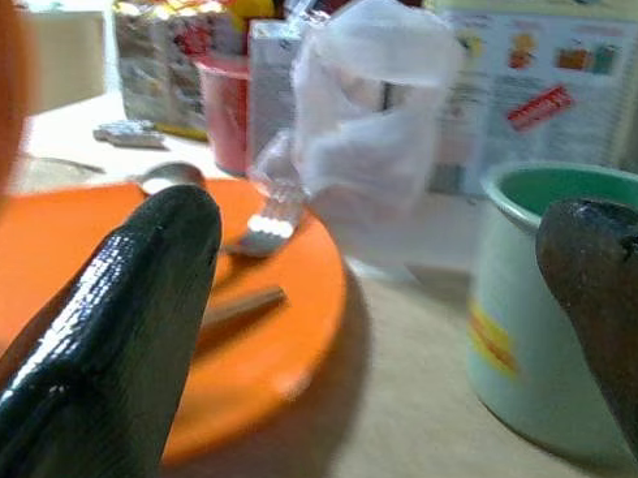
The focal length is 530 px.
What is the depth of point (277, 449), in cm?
17.1
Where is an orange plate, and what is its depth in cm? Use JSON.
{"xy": [250, 370], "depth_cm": 19.0}
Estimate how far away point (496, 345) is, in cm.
18.4
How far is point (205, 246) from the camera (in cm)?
9.0
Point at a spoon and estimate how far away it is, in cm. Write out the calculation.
Pixel: (168, 175)
Edge pixels: (136, 183), (200, 172)
Size in the image = sqrt((200 - 136)^2 + (183 - 172)^2) = 65 px
Actual size: about 4.2 cm
Distance from the camera = focal length * actual size / size in the image = 530 * 4.2 / 65 = 34.2 cm
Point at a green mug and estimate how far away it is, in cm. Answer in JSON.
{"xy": [530, 377], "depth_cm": 17.4}
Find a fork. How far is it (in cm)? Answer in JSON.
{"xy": [270, 227], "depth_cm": 29.4}
